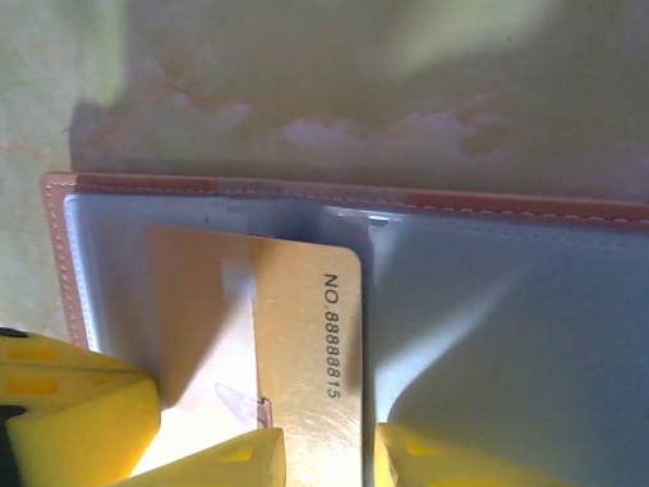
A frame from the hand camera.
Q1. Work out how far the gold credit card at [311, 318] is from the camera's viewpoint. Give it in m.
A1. 0.098 m

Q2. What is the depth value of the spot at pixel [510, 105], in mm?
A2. 78 mm

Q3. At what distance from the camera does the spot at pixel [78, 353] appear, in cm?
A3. 12.1 cm

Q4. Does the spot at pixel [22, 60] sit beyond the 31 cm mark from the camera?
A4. No

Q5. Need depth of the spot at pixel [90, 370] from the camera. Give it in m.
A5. 0.115 m

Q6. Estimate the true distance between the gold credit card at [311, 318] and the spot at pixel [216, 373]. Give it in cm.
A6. 3.1 cm

